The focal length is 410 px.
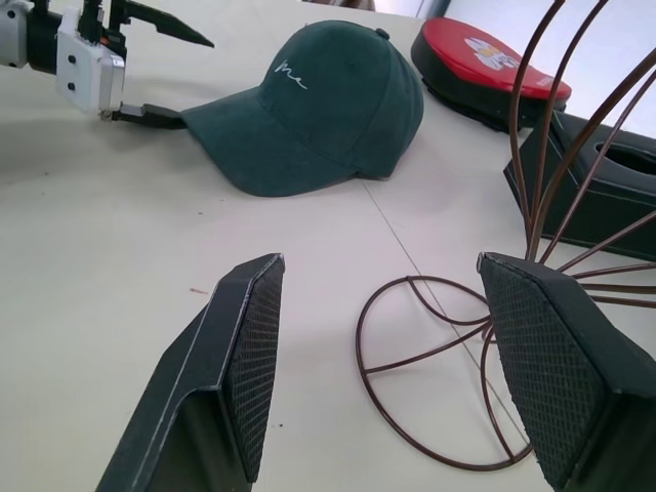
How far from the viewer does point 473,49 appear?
0.609 metres

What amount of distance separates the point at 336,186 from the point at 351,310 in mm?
150

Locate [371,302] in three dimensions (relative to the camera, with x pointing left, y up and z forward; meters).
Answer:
(-0.039, -0.046, 0.323)

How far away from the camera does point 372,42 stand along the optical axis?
1.277 feet

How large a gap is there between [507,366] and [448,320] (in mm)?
224

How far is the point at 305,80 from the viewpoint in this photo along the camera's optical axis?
1.237 feet

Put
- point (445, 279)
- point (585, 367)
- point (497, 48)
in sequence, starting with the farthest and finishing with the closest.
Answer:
point (497, 48) → point (445, 279) → point (585, 367)

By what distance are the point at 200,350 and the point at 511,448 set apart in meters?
0.284

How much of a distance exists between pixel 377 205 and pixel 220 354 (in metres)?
0.365

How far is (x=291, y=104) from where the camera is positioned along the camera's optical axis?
37.6cm

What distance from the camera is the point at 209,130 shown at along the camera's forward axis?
377 millimetres

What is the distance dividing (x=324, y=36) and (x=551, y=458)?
0.392m

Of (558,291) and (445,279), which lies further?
(445,279)

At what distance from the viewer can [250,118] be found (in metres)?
0.382

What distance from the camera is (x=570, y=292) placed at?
72mm

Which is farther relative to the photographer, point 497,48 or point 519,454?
point 497,48

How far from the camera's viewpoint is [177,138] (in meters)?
0.400

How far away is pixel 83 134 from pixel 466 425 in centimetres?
39.7

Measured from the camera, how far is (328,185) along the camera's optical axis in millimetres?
404

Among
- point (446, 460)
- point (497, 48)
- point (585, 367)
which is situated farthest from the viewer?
point (497, 48)

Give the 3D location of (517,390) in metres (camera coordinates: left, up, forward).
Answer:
(-0.040, -0.030, 0.083)

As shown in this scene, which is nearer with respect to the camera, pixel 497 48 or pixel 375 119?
pixel 375 119

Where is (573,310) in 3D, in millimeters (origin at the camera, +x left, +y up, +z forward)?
(-43, -11, 68)
